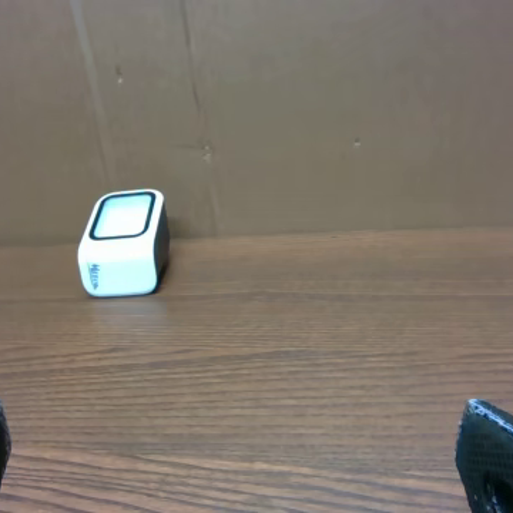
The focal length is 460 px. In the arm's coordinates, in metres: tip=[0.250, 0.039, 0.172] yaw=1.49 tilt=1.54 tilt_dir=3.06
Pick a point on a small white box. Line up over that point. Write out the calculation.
Small white box: at (123, 251)
Going straight down, the gripper lands: below the picture
Offset right in the picture ≈ -0.139 m
Offset up in the picture ≈ 0.392 m
Picture right, in the arm's axes = (cos(yaw), sin(yaw)) = (cos(1.49), sin(1.49)) = (0.081, 0.997)
Picture up, in the arm's axes = (-sin(yaw), cos(yaw)) = (-0.997, 0.081)
Move = offset right × picture right + offset up × picture up = -0.139 × (0.081, 0.997) + 0.392 × (-0.997, 0.081) = (-0.402, -0.107) m
New position = tip + move = (0.250, 0.039) + (-0.402, -0.107) = (-0.152, -0.068) m
Distance to move = √((-0.402)² + (-0.107)²) = 0.416 m
Lined up before moving (within 0.02 m)? 0.416 ≥ 0.02, so no
